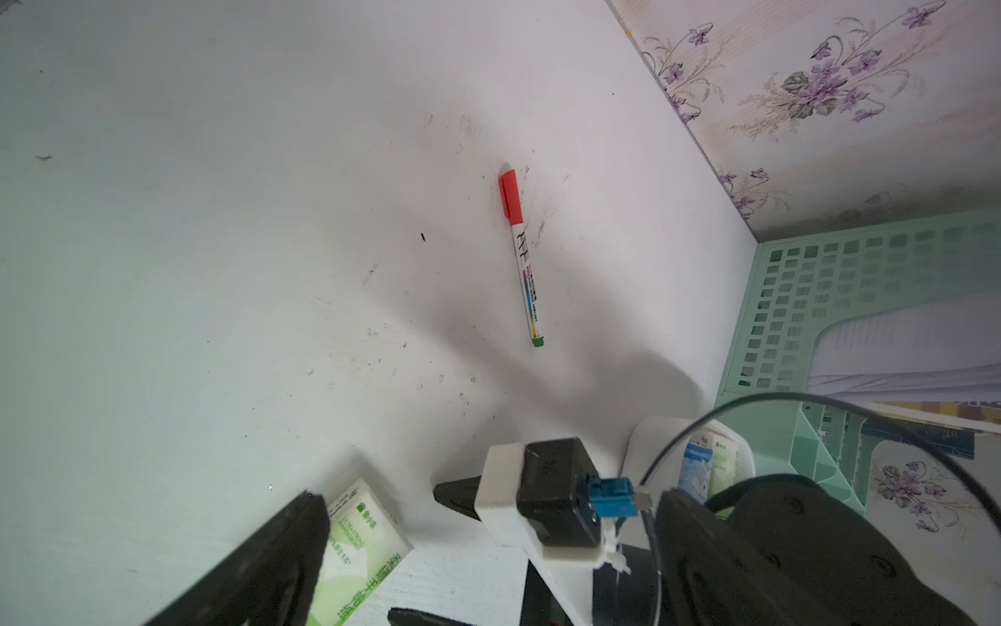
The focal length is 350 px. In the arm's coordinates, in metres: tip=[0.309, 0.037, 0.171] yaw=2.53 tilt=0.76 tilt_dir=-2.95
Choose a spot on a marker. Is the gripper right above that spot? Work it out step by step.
Marker: pixel (509, 183)
Spot straight below the gripper: (359, 401)
Offset right in the image ≈ 0.115 m
Offset up in the image ≈ 0.156 m
Image right, in the arm's axes = (cos(yaw), sin(yaw)) = (cos(2.53), sin(2.53)) = (-0.819, 0.574)
Image up, in the arm's axes = (-sin(yaw), cos(yaw)) = (-0.574, -0.819)
Move = offset right × image right + offset up × image up = 0.115 × (-0.819, 0.574) + 0.156 × (-0.574, -0.819) = (-0.184, -0.062) m
Target = tip + move = (0.309, 0.037) + (-0.184, -0.062) = (0.125, -0.025) m
Distance to move = √((-0.184)² + (-0.062)²) = 0.194 m
Lined up (within 0.02 m)? 0.194 ≥ 0.02, so no
